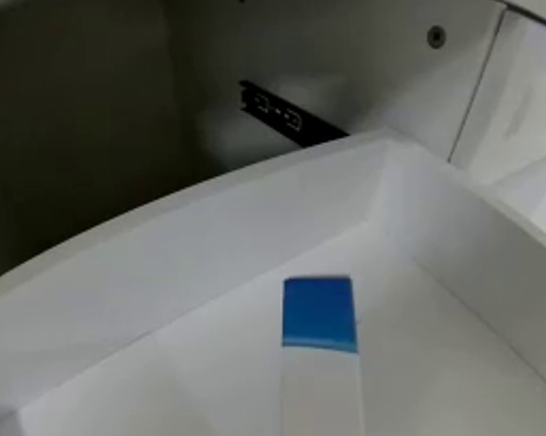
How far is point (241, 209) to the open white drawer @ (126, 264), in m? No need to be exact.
Approximately 0.07 meters.
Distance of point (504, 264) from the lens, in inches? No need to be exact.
Approximately 7 inches.
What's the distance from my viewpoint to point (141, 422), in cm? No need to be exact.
Approximately 15 centimeters.
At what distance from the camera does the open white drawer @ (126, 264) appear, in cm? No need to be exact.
Approximately 16 centimeters.
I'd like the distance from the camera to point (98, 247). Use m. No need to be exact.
Approximately 0.15 meters.
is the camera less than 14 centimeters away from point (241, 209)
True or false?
False.
